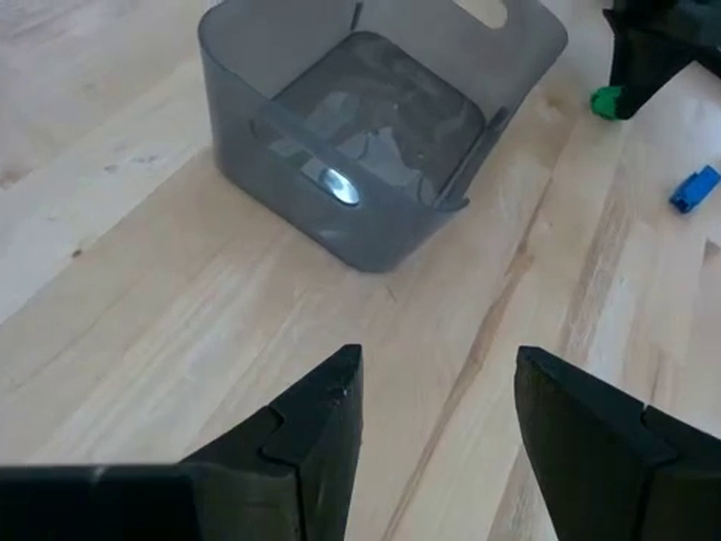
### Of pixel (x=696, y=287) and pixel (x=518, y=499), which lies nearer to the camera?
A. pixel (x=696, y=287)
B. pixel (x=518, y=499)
B

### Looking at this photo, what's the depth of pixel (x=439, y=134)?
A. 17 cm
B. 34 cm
B

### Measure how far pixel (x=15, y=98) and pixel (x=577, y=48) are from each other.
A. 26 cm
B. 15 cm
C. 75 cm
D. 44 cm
D

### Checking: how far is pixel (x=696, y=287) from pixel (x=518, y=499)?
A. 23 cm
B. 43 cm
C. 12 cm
A

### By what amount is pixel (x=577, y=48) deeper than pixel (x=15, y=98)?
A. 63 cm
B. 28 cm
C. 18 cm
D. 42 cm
C

